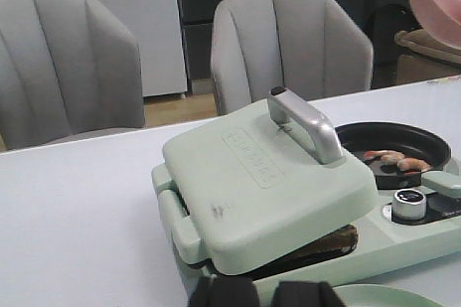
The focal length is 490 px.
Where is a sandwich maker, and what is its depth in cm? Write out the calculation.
Pixel: (266, 198)
Endpoints: (310, 105), (359, 279)
Size in pixels = √((359 - 310)² + (279 - 105)²) = 181 px
Physical size ≈ 17.5 cm
Distance from the camera = focal length · physical size / size in pixels = 490 · 17.5 / 181 = 47.4 cm
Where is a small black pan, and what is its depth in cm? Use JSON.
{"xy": [360, 138], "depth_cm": 67.5}
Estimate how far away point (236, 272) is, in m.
0.41
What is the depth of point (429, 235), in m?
0.47
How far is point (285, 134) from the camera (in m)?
0.52
